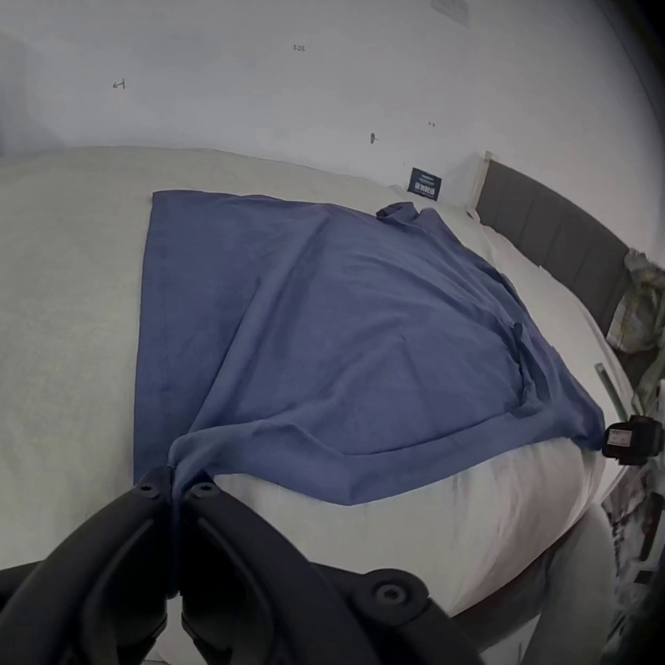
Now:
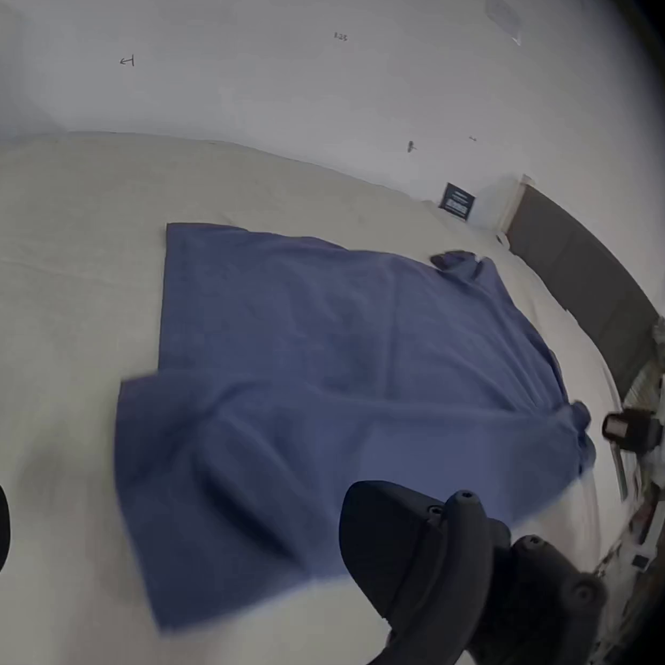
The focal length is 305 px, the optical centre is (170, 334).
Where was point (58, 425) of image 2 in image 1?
[80, 277]
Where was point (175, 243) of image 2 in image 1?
[158, 202]
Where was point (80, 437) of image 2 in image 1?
[94, 281]
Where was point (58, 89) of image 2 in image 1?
[60, 111]
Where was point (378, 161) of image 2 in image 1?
[343, 154]
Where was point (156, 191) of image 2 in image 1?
[145, 177]
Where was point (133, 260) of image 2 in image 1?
[128, 210]
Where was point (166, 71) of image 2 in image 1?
[152, 91]
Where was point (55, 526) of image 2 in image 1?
[75, 319]
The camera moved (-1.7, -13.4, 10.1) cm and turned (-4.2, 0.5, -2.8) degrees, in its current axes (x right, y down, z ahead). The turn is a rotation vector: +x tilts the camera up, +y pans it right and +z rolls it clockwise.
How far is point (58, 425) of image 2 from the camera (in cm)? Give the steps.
In image 1: (80, 277)
Lens distortion: too large to triangulate
Depth by eye ~ 17.3 cm
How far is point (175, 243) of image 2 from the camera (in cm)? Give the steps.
In image 1: (158, 202)
Lens distortion: too large to triangulate
Depth by eye ~ 31.6 cm
